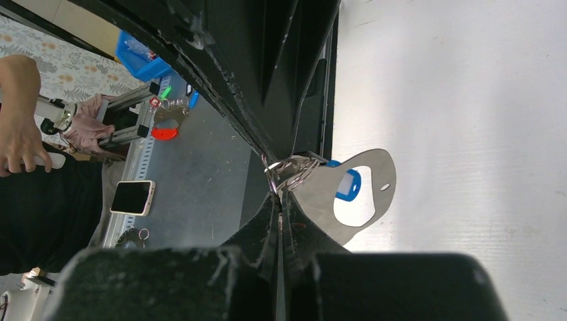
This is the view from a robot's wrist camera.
The distance between the lens and the surface at (411, 85) is 14.4 inches.
Of the surface at (189, 245) and the surface at (553, 129), nearest the camera position is the surface at (553, 129).
The z-distance from the camera to the surface at (227, 29) is 3.7 inches.
The surface at (147, 239) lies at a distance from the surface at (227, 29) of about 23.9 inches.
With the surface at (296, 179) set to zero depth, the surface at (147, 239) sits at 17.3 inches.
The camera is separated from the surface at (303, 53) by 5.0 inches.
The segment joining the surface at (189, 245) and the surface at (553, 129) has a length of 20.7 inches.
As the crow flies, the surface at (411, 85) to the surface at (296, 179) is 11.1 inches.
